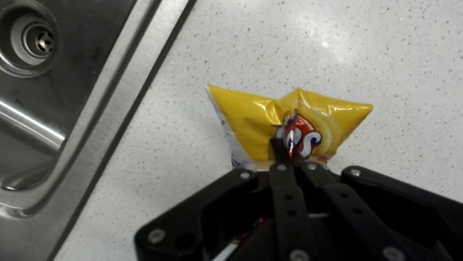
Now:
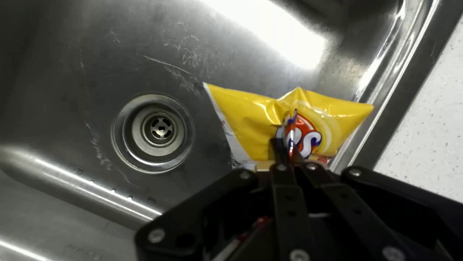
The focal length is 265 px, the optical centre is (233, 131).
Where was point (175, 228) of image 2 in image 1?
on the gripper
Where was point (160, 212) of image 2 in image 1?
[27, 117]
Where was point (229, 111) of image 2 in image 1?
moved
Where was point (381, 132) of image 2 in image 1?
out of view
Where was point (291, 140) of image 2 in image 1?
moved
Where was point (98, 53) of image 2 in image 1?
out of view
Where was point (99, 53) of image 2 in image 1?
out of view
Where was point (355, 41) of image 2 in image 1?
out of view
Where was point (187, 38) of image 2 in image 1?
out of view
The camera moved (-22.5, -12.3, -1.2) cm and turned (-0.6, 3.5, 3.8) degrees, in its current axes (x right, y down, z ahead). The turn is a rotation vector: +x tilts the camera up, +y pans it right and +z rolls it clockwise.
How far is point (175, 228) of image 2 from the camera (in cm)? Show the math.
In image 1: it moves with the camera, so can't triangulate
Depth ≈ 8.9 cm
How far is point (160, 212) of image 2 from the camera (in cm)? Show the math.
In image 1: (27, 117)
Lens distortion: small
Corrected for the turn = (27, 117) rotated by (0.6, -3.5, -3.8) degrees = (-1, 128)
Disparity in x = -1 - 160 = -161 px
Pixels from centre = -1 - 233 = -234 px
Depth = (focal length * move right - pixels from centre * move ahead) / disparity = (265 * (-22.5) - (-234) * (-1.2)) / (-161) = (-5962.5 - 280.8) / (-161) = -6243.3 / (-161) = 38.8 cm
